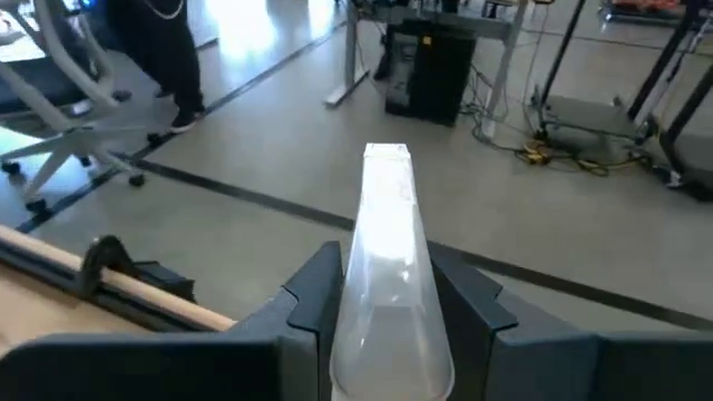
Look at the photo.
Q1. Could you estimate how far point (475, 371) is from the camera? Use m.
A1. ~0.068m

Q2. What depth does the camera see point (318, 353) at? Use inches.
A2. ~2.4in

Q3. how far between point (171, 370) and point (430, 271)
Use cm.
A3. ~6.5cm

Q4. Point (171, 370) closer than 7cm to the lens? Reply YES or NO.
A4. YES

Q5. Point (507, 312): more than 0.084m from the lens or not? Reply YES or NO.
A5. NO

